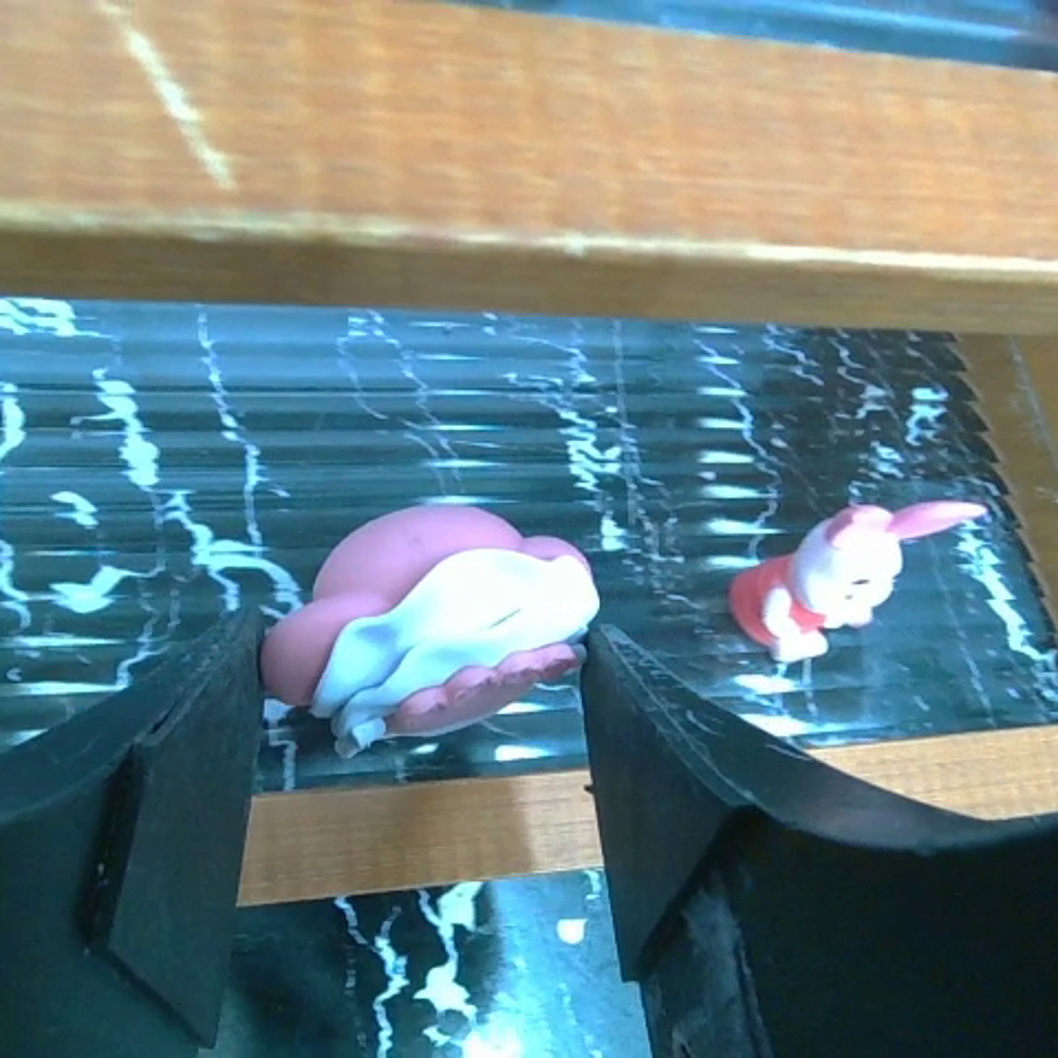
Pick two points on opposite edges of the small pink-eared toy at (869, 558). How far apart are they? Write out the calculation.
Actual span: about 5.4 cm
Edge pixels: (748, 634), (957, 503)
Apparent span = sqrt((957 - 748)^2 + (634 - 503)^2) = 247 px
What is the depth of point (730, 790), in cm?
8.0
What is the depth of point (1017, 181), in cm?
6.6
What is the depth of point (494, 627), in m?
0.132
